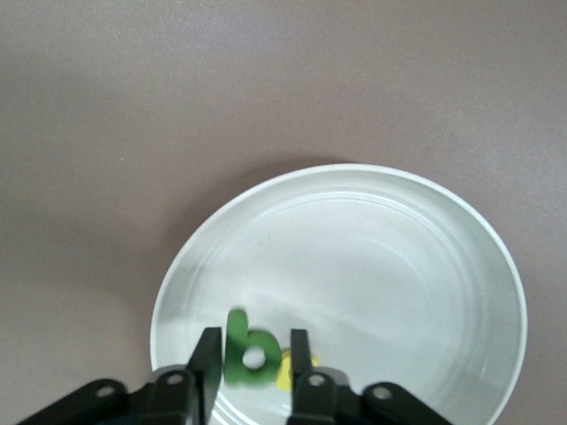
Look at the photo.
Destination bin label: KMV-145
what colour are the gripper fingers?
black
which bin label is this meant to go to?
KMV-145
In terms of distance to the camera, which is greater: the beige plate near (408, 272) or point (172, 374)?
the beige plate near (408, 272)
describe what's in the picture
A black two-finger gripper is at a green letter-like piece shaped like a b, with a bit of something yellow behind it, over a round whitish plate on a plain greyish-brown surface.
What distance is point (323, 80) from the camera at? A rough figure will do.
around 8 in
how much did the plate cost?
can't tell from the photo
